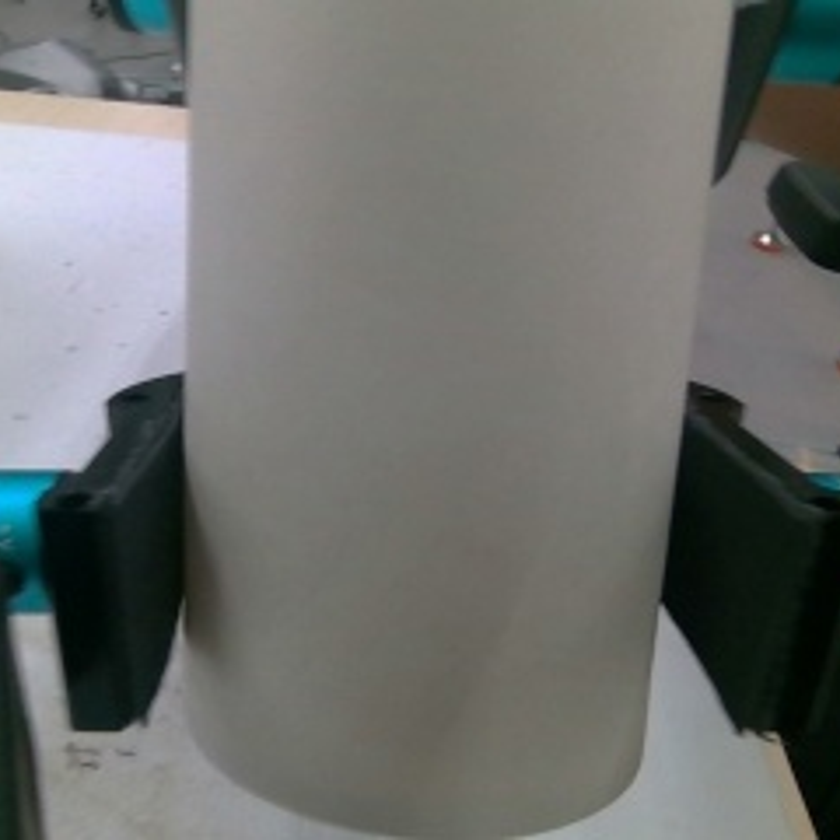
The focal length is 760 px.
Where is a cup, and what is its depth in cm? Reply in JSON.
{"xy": [446, 404], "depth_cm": 7.0}
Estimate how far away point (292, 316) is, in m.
0.071
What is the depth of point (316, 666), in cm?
7.8
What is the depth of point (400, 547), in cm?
7.3
